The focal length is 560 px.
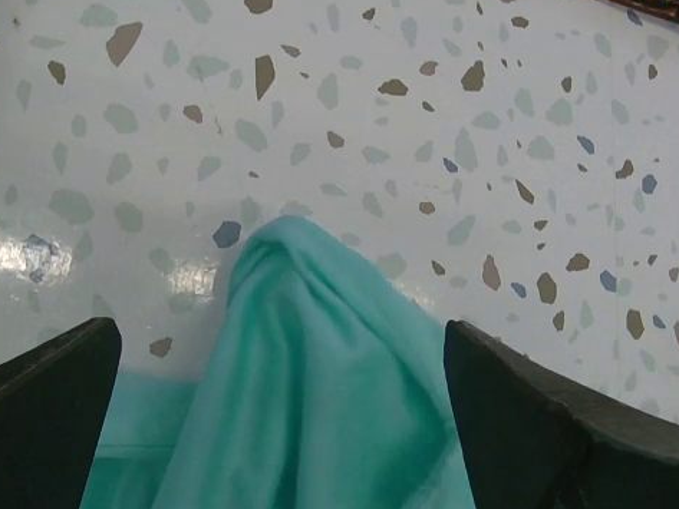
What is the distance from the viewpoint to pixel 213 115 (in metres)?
0.287

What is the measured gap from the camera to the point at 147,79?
0.908 feet

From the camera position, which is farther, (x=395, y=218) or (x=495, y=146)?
(x=495, y=146)

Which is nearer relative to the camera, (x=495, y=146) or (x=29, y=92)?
(x=29, y=92)

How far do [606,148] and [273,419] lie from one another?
0.952ft

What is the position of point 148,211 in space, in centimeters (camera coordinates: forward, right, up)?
(26.8, -9.3, 2.1)

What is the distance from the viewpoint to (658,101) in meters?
0.407

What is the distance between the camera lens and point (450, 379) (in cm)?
14.5

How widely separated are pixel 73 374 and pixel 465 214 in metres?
0.258

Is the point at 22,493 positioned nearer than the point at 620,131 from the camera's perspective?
Yes

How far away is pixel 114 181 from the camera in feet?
0.866

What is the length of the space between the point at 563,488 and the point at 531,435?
0.012 m

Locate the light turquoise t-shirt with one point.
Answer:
(316, 438)

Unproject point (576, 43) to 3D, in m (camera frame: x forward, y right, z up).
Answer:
(0.387, 0.163, 0.145)

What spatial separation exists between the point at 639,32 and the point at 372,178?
252 millimetres

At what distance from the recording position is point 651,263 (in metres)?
0.380

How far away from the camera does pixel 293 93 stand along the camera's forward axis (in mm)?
305

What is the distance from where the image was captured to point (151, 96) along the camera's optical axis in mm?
276
